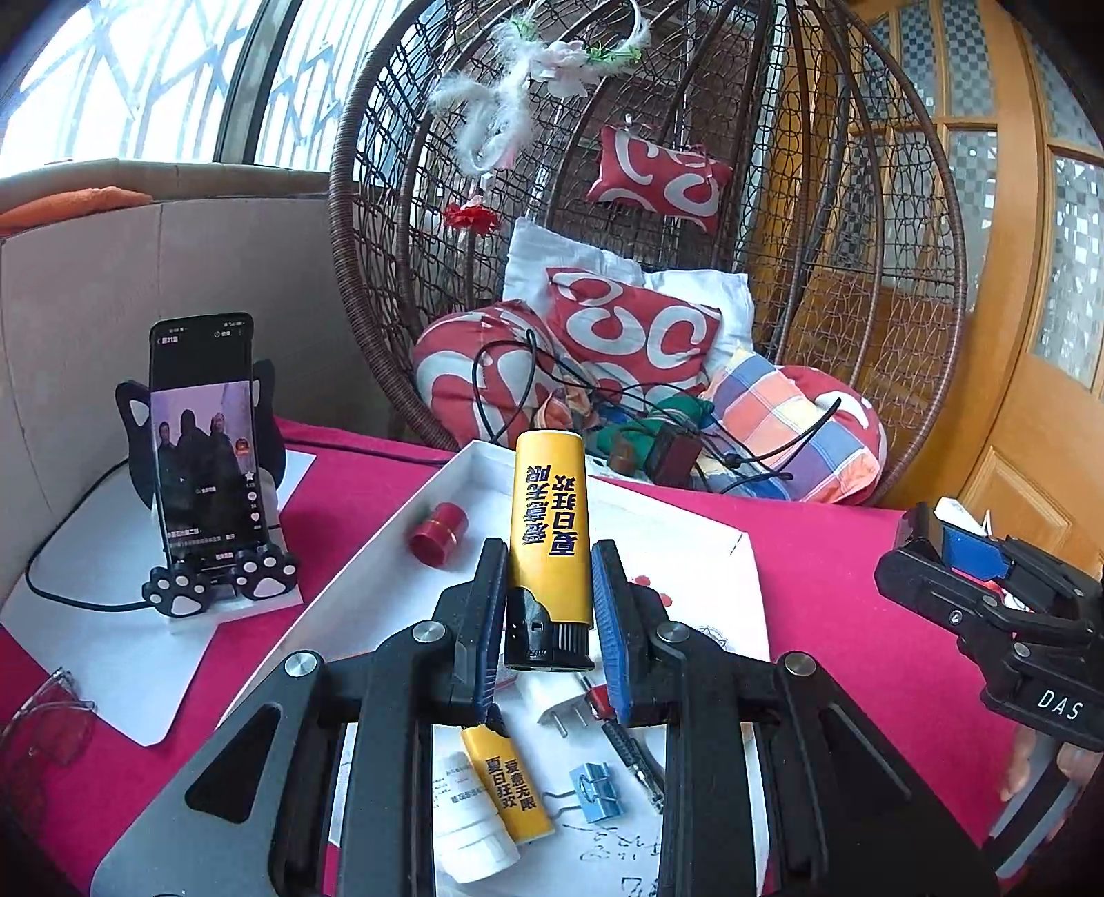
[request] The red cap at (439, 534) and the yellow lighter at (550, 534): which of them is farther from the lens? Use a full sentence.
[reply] In this photo, of the red cap at (439, 534) and the yellow lighter at (550, 534), the more distant one is the red cap.
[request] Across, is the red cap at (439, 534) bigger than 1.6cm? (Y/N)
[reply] Y.
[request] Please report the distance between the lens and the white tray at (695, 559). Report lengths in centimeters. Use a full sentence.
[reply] In camera coordinates, the white tray at (695, 559) has a depth of 34.2cm.
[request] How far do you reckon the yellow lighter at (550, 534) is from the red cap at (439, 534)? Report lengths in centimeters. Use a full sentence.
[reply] The Euclidean distance from the yellow lighter at (550, 534) to the red cap at (439, 534) measures 17.1cm.
